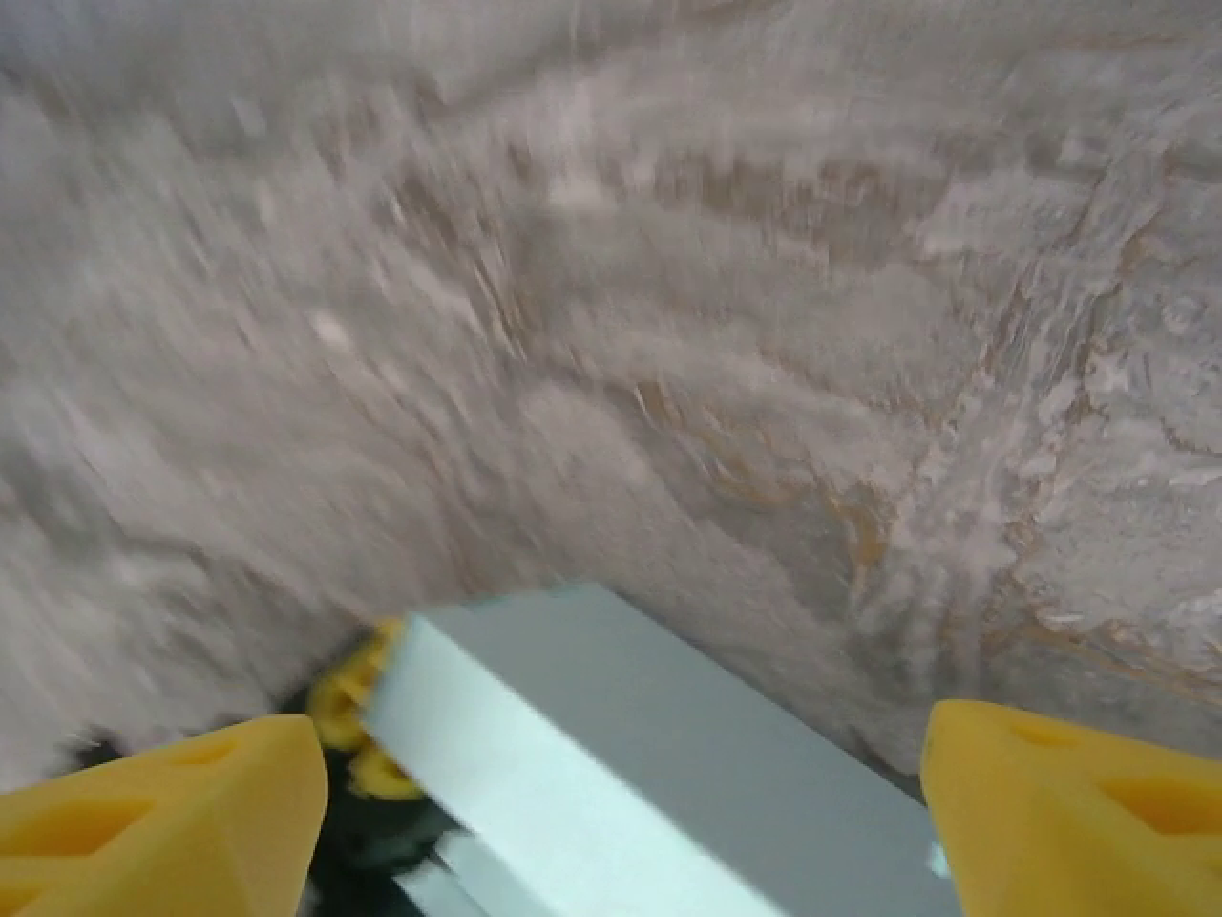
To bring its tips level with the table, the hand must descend 19.1cm.
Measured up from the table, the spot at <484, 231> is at 0.0cm.
